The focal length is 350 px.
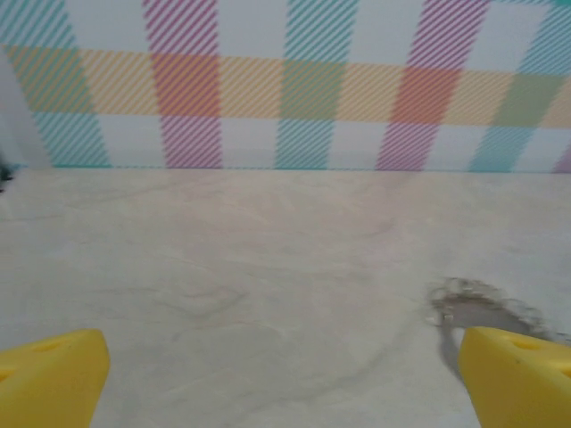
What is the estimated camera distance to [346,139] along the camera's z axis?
566mm

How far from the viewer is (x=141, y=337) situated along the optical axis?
33.6cm

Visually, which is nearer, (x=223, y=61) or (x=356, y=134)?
(x=223, y=61)

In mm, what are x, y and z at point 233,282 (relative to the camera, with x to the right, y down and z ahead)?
(-53, 76, 395)

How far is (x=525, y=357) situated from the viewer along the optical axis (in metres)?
0.072

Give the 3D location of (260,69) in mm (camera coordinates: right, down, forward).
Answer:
(-27, -200, 480)

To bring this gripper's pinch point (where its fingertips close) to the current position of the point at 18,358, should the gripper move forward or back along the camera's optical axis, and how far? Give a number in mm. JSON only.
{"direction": "back", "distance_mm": 19}

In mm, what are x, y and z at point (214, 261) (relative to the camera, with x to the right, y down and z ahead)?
(-78, 55, 414)

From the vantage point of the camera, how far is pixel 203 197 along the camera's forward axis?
0.500 metres

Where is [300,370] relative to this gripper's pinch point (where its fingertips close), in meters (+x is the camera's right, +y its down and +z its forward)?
(0.018, 0.110, 0.233)

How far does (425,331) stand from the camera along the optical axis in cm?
36.7

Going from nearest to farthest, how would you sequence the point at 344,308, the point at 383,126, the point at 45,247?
the point at 344,308 < the point at 45,247 < the point at 383,126

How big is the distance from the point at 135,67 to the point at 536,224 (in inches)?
24.24

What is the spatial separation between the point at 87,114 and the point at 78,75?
0.056 metres

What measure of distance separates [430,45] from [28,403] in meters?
0.558

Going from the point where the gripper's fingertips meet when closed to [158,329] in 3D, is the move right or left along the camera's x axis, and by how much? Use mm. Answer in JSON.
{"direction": "left", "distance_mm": 121}

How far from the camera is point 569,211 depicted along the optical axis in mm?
549

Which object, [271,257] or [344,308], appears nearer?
[344,308]

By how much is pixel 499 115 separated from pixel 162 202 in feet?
1.787

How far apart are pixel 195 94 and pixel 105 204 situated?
7.72 inches

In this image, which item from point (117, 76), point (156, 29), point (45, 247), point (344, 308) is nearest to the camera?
point (344, 308)

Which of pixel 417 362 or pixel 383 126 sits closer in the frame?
pixel 417 362

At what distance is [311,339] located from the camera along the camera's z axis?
35.0 cm

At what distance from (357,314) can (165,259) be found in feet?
0.746

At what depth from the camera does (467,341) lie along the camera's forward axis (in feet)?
0.296

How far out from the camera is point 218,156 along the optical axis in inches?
22.16

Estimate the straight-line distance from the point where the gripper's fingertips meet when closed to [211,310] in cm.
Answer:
28.9
